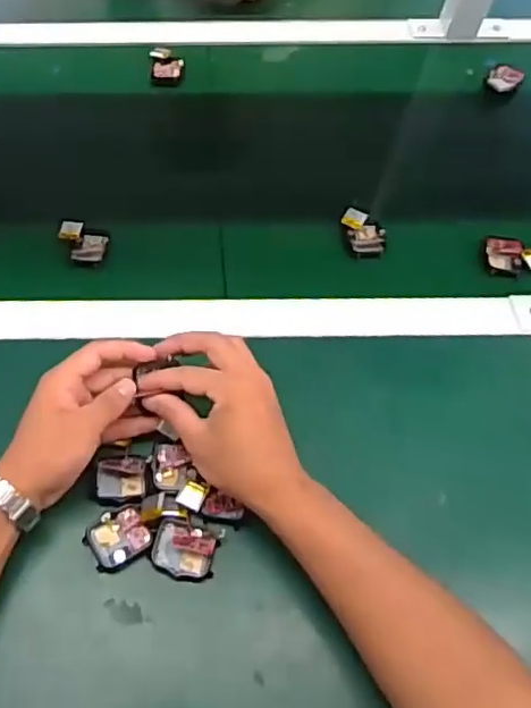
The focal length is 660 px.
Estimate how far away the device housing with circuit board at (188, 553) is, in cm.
48.1
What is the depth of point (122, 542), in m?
0.485
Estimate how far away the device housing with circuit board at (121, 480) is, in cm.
50.7
